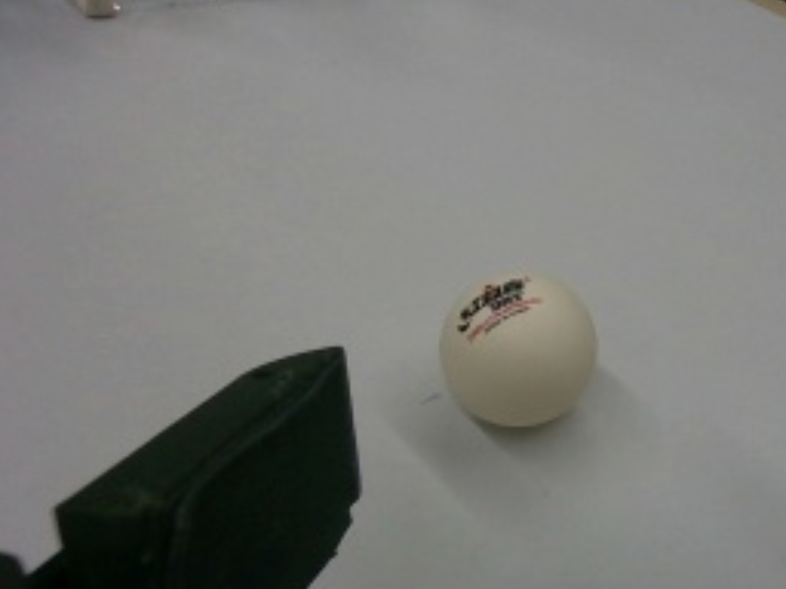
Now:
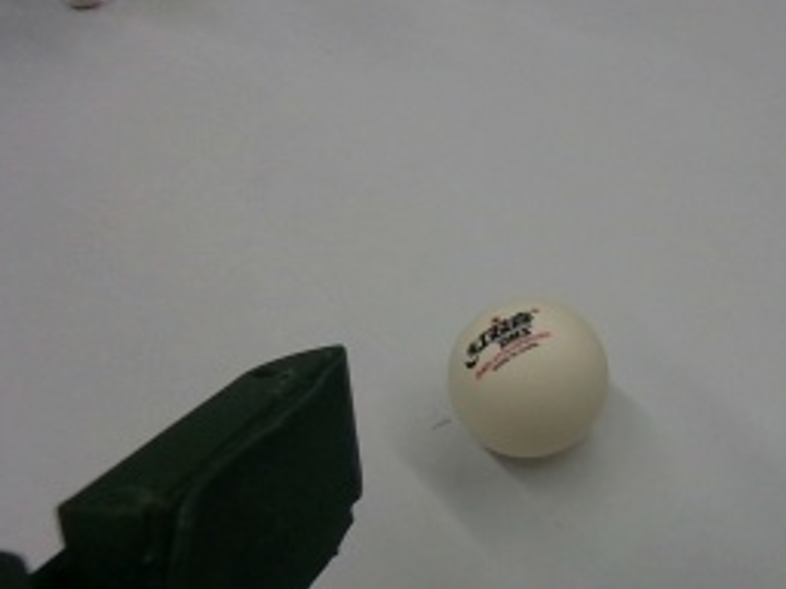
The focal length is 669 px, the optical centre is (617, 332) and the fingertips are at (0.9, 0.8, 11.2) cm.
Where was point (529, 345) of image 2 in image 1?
[521, 308]
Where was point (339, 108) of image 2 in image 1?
[341, 114]
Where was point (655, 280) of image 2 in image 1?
[644, 275]
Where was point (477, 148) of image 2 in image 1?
[473, 152]
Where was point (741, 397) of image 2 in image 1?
[727, 383]
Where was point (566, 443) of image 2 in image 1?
[553, 414]
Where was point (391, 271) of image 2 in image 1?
[388, 260]
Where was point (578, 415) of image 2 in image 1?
[566, 387]
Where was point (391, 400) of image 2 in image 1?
[385, 374]
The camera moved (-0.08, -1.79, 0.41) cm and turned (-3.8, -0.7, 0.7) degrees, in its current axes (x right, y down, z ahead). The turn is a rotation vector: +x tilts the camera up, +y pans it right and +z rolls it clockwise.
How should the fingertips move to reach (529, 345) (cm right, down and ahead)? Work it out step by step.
Match in image 1: (521, 308)
Lens distortion: small
With the camera's turn undone = (521, 308) rotated by (3.8, 0.7, -0.7) degrees = (528, 265)
Shift in y = 265 - 345 = -80 px
Pixels from centre = 265 - 332 = -67 px
Depth = (focal length · move down - pixels from centre · move ahead) / shift = (669 · (-1.79) - (-67) · 0.41) / (-80) = (-1197.51 - (-27.47)) / (-80) = -1170.04 / (-80) = 14.6 cm
Right of the camera = (x - centre x) · depth / focal length = (529 - 617) · 14.6 / 669 = -1.9 cm
Down from the camera = (y - centre y) · depth / focal length = (345 - 332) · 14.6 / 669 = 0.3 cm
From the fingertips = (right, down, depth) - fingertips = (-1.9, 0.3, 14.6) - (0.9, 0.8, 11.2) = (-2.8, -0.5, 3.4) cm
Would closing now pinch that exact spot? no
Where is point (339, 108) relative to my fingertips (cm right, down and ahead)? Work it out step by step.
Match in image 1: (341, 114)
Lens distortion: small
With the camera's turn undone = (341, 114) rotated by (3.8, 0.7, -0.7) degrees = (341, 68)
Shift in y = 68 - 108 = -40 px
Pixels from centre = 68 - 332 = -264 px
Depth = (focal length · move down - pixels from centre · move ahead) / shift = (669 · (-1.79) - (-264) · 0.41) / (-40) = (-1197.51 - (-108.24)) / (-40) = -1089.27 / (-40) = 27.2 cm
Right of the camera = (x - centre x) · depth / focal length = (339 - 617) · 27.2 / 669 = -11.3 cm
Down from the camera = (y - centre y) · depth / focal length = (108 - 332) · 27.2 / 669 = -9.1 cm
From the fingertips = (right, down, depth) - fingertips = (-11.3, -9.1, 27.2) - (0.9, 0.8, 11.2) = (-12.2, -9.9, 16.0) cm
Would closing now pinch that exact spot? no
